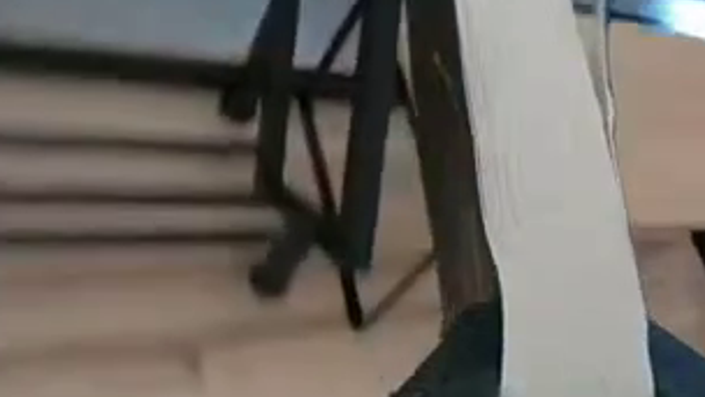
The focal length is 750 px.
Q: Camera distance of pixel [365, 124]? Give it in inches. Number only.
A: 15.7
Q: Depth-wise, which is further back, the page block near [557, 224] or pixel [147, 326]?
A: pixel [147, 326]
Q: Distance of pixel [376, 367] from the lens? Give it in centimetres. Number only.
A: 52.8
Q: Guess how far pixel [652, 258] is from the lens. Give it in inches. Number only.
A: 27.2
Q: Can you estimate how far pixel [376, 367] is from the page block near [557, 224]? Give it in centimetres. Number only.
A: 45.6
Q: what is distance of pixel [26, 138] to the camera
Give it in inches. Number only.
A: 20.5
